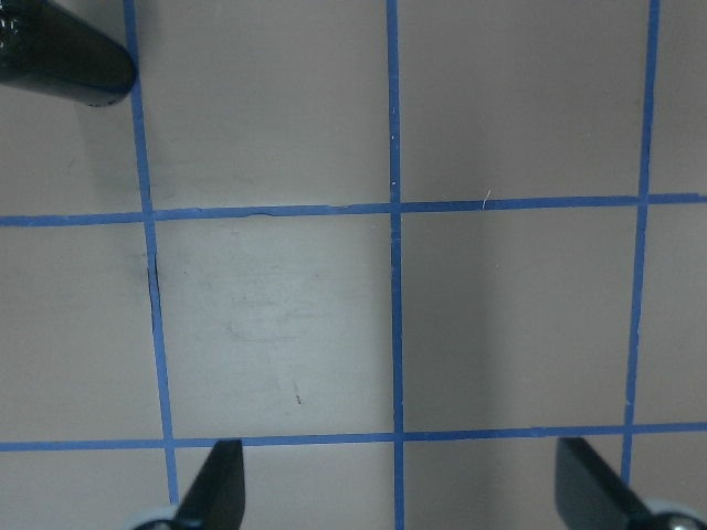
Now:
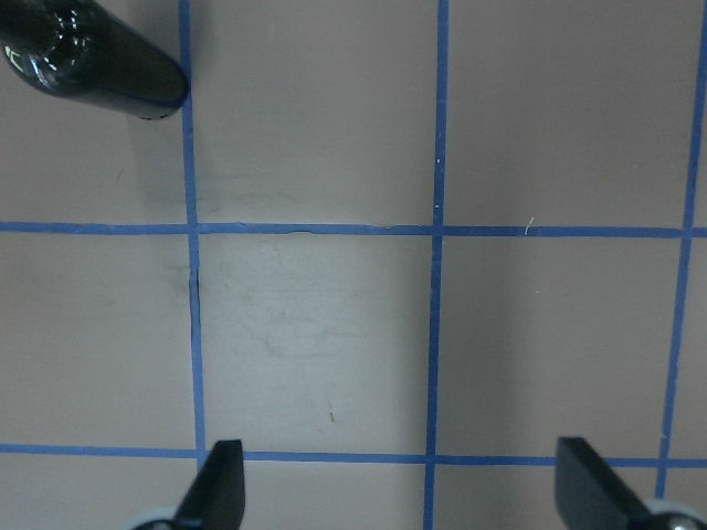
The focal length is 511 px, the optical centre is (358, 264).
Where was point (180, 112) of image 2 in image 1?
[129, 97]
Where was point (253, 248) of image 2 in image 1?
[211, 233]
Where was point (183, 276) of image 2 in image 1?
[141, 264]
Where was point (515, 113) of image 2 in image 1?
[467, 86]
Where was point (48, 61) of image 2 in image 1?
out of view
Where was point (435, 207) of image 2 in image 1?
[392, 183]
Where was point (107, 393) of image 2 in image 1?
[71, 386]
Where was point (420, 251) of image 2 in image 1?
[379, 229]
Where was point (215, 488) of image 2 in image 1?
on the gripper
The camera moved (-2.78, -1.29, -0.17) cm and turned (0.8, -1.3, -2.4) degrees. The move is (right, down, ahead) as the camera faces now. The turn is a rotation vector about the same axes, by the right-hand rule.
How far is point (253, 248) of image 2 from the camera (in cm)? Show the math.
Match in image 1: (211, 233)
Lens distortion: small
Corrected for the turn = (211, 233) rotated by (-0.8, 1.3, 2.4) degrees = (225, 234)
Shift in x = 225 - 253 = -28 px
Pixels from centre = 225 - 358 = -133 px
Depth = (focal length · move right - pixels from centre · move ahead) / shift = (511 · (-2.78) - (-133) · (-0.17)) / (-28) = (-1420.58 - 22.61) / (-28) = -1443.19 / (-28) = 51.5 cm
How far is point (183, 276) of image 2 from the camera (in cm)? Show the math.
Match in image 1: (141, 264)
Lens distortion: small
Corrected for the turn = (141, 264) rotated by (-0.8, 1.3, 2.4) degrees = (155, 262)
Shift in x = 155 - 183 = -28 px
Pixels from centre = 155 - 358 = -203 px
Depth = (focal length · move right - pixels from centre · move ahead) / shift = (511 · (-2.78) - (-203) · (-0.17)) / (-28) = (-1420.58 - 34.51) / (-28) = -1455.09 / (-28) = 52.0 cm
